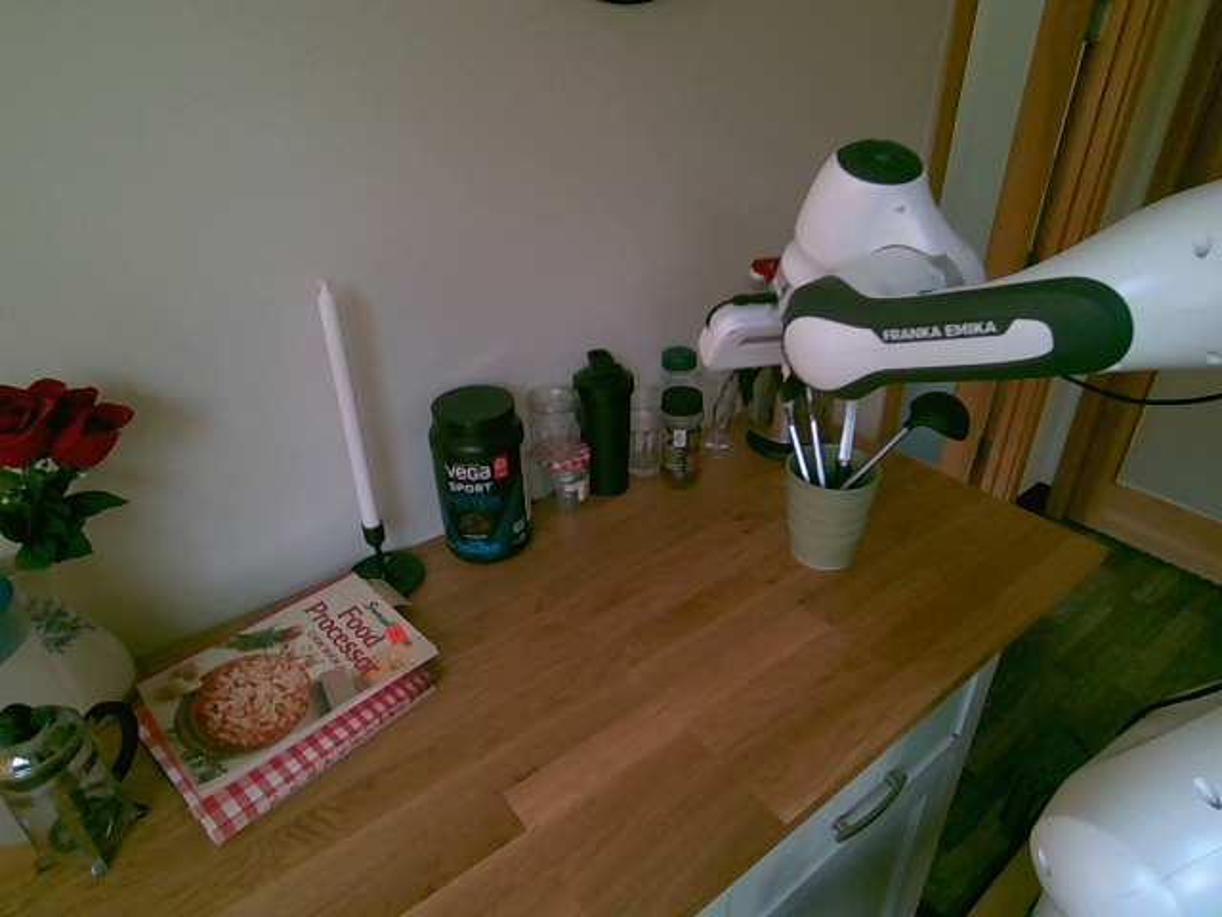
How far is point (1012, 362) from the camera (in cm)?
48.1
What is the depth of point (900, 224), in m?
0.609
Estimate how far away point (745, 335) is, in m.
0.762
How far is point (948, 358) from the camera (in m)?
0.515
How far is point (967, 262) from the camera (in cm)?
61.2
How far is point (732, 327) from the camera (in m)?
0.748
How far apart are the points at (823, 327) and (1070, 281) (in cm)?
17.1
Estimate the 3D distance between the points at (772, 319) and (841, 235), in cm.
13.1
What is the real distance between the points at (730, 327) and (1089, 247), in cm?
33.9
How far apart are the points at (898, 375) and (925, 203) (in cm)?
16.0
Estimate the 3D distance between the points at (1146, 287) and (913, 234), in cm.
20.7
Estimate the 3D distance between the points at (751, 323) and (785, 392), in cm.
16.8
